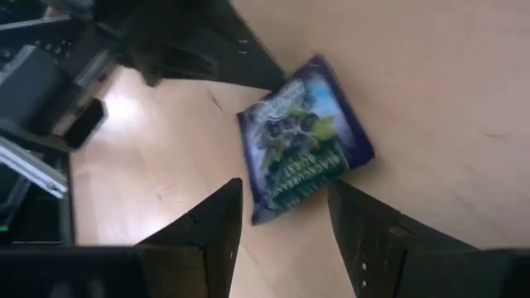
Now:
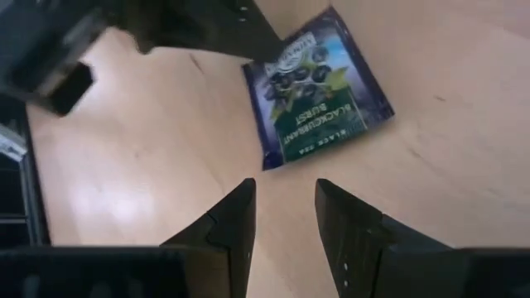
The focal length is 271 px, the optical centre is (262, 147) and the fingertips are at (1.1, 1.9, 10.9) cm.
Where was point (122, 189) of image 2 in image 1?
[146, 229]
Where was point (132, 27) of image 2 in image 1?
[138, 64]
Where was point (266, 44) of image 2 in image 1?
[266, 73]
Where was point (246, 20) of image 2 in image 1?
[247, 52]
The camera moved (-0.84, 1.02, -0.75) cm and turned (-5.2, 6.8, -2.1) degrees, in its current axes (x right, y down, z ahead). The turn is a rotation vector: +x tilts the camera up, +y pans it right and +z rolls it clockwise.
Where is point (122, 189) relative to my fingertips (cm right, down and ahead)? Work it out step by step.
Same point in image 1: (146, 229)
Lens distortion: small
With the camera's turn undone = (146, 229) rotated by (5.2, -6.8, 2.1) degrees = (106, 202)
Parallax in x = 106 - 122 = -16 px
Pixels from centre = 106 - 262 = -156 px
Depth = (focal length × move right - pixels from centre × move ahead) / parallax = (271 × (-0.84) - (-156) × (-0.75)) / (-16) = (-227.64 - 117) / (-16) = -344.64 / (-16) = 21.5 cm
Right of the camera ≈ -11.2 cm
Down from the camera ≈ 3.4 cm
From the fingertips = (right, down, depth) - fingertips = (-11.2, 3.4, 21.5) - (1.1, 1.9, 10.9) = (-12.3, 1.5, 10.6) cm
Between the fingers? no
